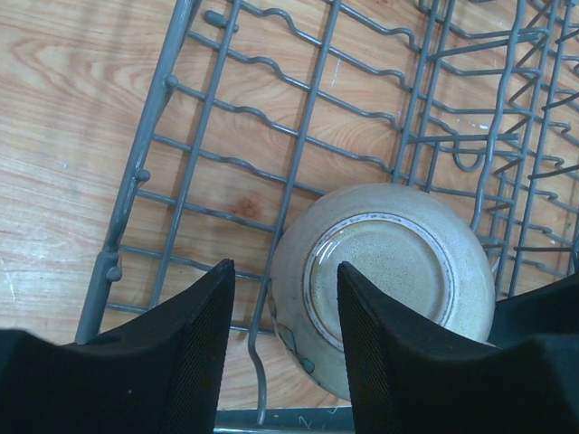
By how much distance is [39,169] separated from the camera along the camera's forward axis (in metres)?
0.181

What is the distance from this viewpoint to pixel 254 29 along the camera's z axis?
0.222 meters

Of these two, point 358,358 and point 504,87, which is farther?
point 504,87

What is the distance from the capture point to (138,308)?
199 millimetres

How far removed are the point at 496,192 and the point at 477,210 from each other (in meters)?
0.040

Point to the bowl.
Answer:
(384, 271)

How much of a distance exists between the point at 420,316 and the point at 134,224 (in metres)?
0.154

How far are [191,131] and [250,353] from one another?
12.7 cm

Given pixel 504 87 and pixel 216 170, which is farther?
pixel 504 87

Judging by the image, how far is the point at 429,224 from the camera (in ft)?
0.518

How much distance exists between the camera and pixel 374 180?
257mm

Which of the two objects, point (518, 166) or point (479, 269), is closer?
point (479, 269)

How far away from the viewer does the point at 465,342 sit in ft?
0.248

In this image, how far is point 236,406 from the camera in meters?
0.224

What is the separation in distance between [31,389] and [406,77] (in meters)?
0.276

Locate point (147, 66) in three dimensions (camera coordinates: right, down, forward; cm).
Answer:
(-7.3, -7.7, 19.9)

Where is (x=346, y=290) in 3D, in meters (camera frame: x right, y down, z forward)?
(0.017, 0.022, 0.119)

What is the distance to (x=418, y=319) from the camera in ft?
0.297
